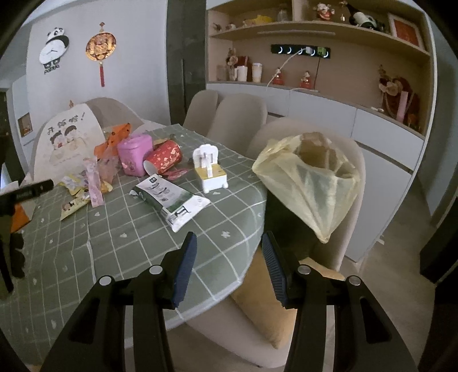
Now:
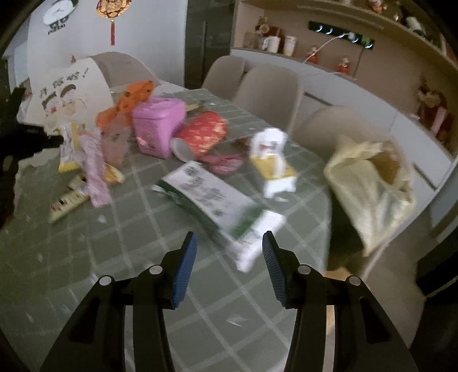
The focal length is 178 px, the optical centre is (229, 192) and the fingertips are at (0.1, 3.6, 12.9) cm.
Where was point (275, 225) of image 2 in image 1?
[202, 204]
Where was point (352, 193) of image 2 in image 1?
[277, 179]
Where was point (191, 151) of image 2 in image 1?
[156, 168]
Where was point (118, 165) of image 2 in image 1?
[110, 181]
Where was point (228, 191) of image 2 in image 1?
[174, 188]
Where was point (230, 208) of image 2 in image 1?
[172, 197]
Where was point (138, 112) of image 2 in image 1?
[121, 145]
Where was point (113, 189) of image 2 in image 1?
[106, 196]
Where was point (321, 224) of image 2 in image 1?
[250, 207]
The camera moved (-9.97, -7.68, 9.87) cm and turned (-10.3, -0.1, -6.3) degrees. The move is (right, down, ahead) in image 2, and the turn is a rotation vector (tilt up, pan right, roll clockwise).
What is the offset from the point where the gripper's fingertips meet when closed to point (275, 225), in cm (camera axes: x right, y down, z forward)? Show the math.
Match in image 1: (202, 204)
Lens distortion: small
With the camera's turn undone = (202, 204) rotated by (10.3, 0.1, 6.3) degrees = (203, 169)
Disparity in x = 203 - 275 = -72 px
Pixels from centre = 203 - 229 = -26 px
Depth = (focal length * move right - pixels from centre * move ahead) / disparity = (178 * (-9.97) - (-26) * 9.87) / (-72) = (-1774.66 - (-256.62)) / (-72) = -1518.04 / (-72) = 21.1 cm
Right of the camera: about 5.6 cm
Down from the camera: about 4.1 cm
Offset = (right, down, depth) - fingertips = (5.6, 4.1, 21.1) - (0.1, 3.6, 12.9) = (5.5, 0.5, 8.2) cm
Is that point where the fingertips would close? no
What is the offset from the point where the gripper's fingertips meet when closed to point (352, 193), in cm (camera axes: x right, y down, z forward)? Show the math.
Match in image 1: (277, 179)
Lens distortion: too large to triangulate
Depth by eye: about 23.8 cm
Right of the camera: about 20.1 cm
Down from the camera: about 0.1 cm
Offset = (right, down, depth) - fingertips = (20.1, 0.1, 23.8) - (0.1, 3.6, 12.9) = (20.0, -3.5, 10.9) cm
Is that point where the fingertips would close? no
